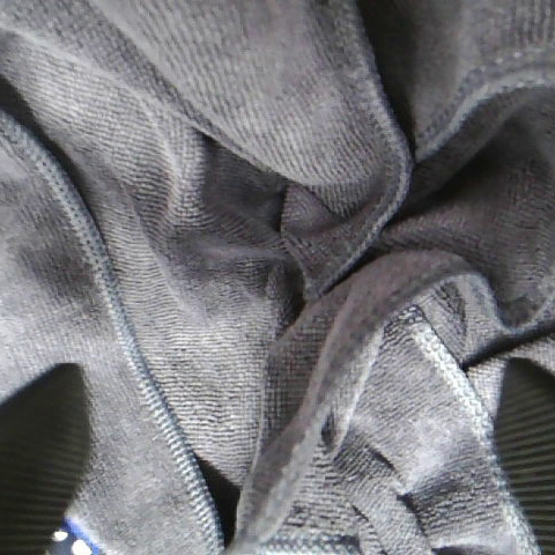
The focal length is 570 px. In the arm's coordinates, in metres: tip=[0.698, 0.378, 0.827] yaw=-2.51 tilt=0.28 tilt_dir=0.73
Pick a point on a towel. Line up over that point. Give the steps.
Towel: at (214, 231)
Spot straight below the gripper: (290, 402)
Gap right in the image ≈ -0.034 m
Gap up in the image ≈ 0.019 m
Image right, in the arm's axes = (cos(yaw), sin(yaw)) = (cos(-2.51), sin(-2.51)) = (-0.807, -0.590)
Image up, in the arm's axes = (-sin(yaw), cos(yaw)) = (0.590, -0.807)
Move = gap right × image right + gap up × image up = -0.034 × (-0.807, -0.590) + 0.019 × (0.590, -0.807) = (0.039, 0.005) m
New position = tip + move = (0.698, 0.378) + (0.039, 0.005) = (0.737, 0.383) m
Length of the move = √(0.039² + 0.005²) = 0.039 m
Lined up to begin with (within 0.02 m)? 0.039 ≥ 0.02, so no
